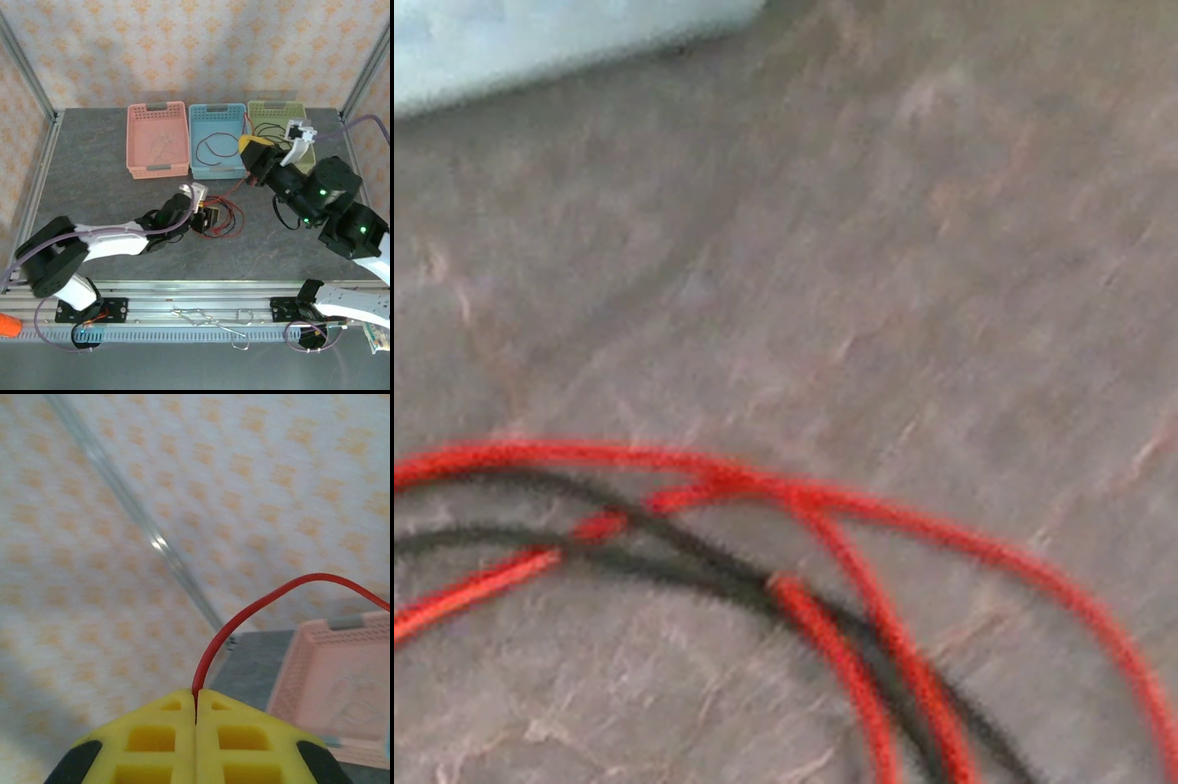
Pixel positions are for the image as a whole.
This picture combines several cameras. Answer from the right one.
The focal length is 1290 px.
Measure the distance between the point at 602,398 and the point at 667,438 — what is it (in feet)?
0.04

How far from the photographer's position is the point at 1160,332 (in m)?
0.28

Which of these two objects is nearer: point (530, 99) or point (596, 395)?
point (596, 395)

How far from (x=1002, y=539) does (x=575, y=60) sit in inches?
4.95

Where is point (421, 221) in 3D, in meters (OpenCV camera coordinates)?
(-0.066, -0.031, 0.236)

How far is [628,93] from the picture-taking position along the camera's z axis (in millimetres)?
269

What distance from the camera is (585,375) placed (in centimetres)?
22.8

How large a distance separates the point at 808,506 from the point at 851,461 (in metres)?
0.01

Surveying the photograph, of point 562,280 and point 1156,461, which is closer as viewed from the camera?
point 562,280

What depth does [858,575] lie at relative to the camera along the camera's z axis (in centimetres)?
22.0

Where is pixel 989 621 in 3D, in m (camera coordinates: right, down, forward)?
(0.036, 0.041, 0.226)

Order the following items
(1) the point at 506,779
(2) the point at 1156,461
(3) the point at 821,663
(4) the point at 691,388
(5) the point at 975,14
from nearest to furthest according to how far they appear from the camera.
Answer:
1. (1) the point at 506,779
2. (3) the point at 821,663
3. (4) the point at 691,388
4. (2) the point at 1156,461
5. (5) the point at 975,14

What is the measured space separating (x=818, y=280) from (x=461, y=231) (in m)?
0.07

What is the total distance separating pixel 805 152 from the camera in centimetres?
27.6

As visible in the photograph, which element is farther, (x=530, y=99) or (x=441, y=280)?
(x=530, y=99)

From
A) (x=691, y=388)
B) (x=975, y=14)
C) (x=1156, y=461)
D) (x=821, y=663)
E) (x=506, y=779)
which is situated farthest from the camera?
(x=975, y=14)

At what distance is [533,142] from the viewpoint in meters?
0.25

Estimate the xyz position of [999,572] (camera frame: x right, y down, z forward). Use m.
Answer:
(0.038, 0.033, 0.233)

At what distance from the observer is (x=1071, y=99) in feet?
1.03

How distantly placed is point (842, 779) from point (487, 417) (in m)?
0.08

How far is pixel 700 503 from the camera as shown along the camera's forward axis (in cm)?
22.1

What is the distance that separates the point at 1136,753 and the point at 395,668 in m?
0.12

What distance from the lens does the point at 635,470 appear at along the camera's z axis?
221mm
